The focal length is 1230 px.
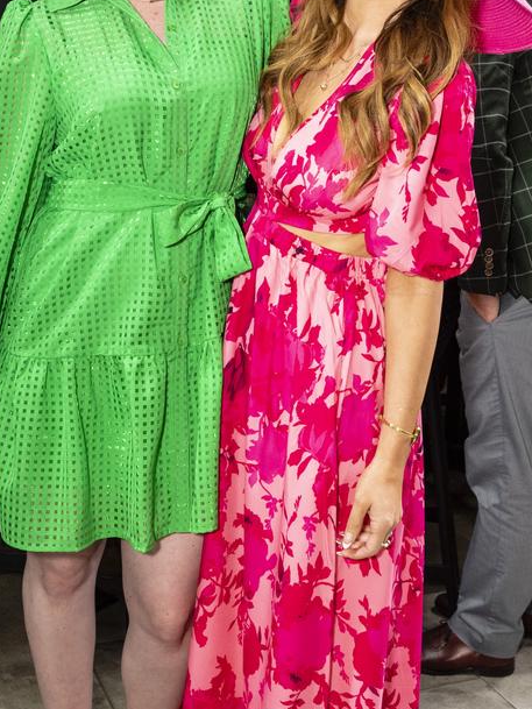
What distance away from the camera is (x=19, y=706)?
2.42m

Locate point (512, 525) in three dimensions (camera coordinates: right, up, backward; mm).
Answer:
(502, -348, -2541)

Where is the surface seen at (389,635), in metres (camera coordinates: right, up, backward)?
(0.17, -0.39, -1.73)

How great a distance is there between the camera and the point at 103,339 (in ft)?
5.49

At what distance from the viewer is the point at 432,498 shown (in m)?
3.18

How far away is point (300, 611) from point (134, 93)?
0.72 meters

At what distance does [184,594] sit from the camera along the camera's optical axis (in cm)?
176

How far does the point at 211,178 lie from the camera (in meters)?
1.70

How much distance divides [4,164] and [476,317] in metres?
1.19

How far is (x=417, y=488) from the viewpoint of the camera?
175 cm

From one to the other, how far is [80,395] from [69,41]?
1.57ft

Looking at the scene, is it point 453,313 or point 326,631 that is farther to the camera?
point 453,313

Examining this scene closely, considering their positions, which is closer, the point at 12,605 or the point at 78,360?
the point at 78,360

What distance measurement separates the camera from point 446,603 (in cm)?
289

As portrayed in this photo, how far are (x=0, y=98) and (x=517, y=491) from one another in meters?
1.40

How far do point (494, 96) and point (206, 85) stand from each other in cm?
81

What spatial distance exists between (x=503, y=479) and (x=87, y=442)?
1.11 metres

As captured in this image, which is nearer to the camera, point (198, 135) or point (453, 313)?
point (198, 135)

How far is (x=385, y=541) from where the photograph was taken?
5.44ft

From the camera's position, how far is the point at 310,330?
1642 millimetres

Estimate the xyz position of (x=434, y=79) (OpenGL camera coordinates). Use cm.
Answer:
(21, 35, -155)
